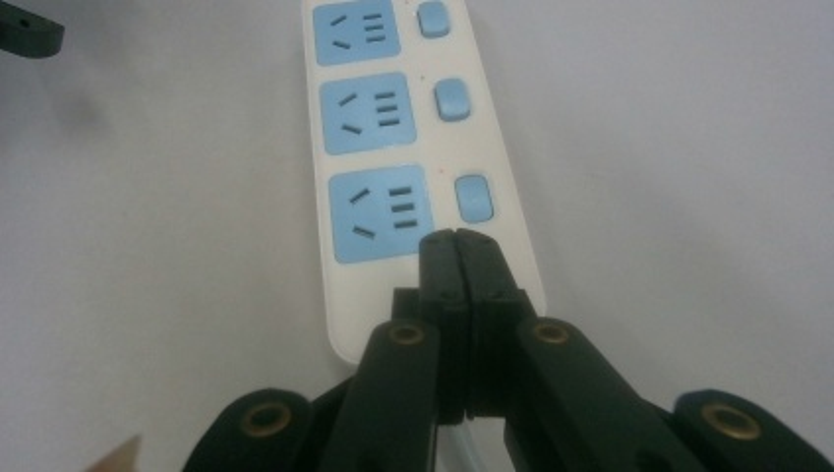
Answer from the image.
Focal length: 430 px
- grip width for the blue switch: 1.1cm
- physical length of the blue switch: 1.7cm
